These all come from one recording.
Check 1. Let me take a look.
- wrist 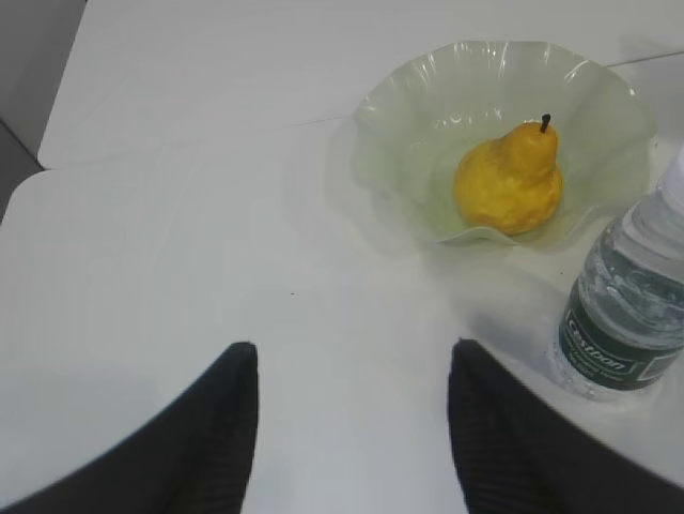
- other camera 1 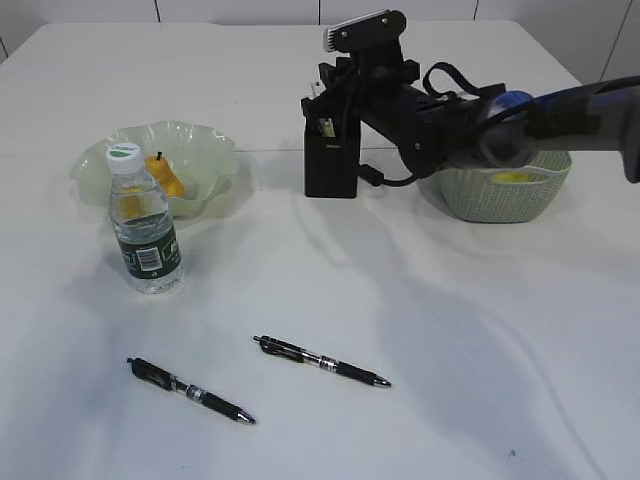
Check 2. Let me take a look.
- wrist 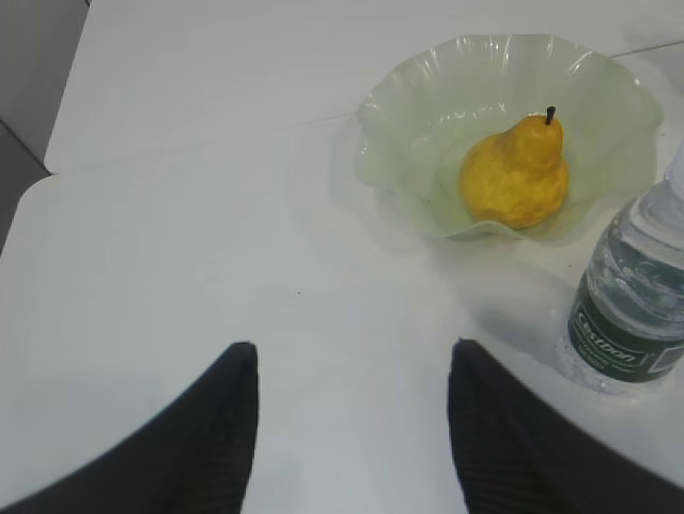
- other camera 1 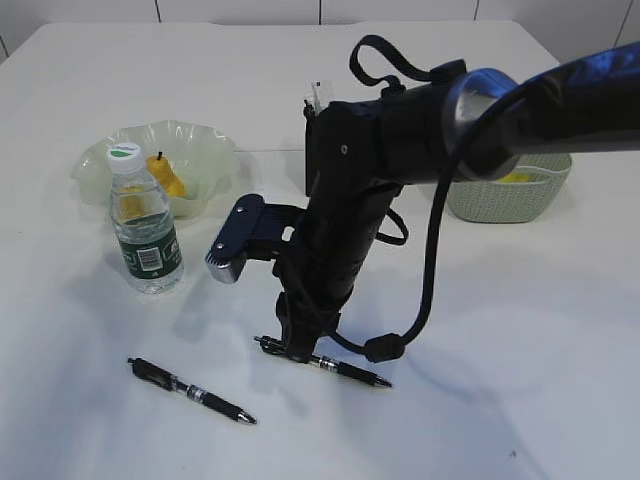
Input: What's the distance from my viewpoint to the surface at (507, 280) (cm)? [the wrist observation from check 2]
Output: The camera is 36.9 cm from the surface at (507, 280).
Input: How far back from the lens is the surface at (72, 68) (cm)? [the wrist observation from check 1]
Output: Estimated at 61.8 cm.
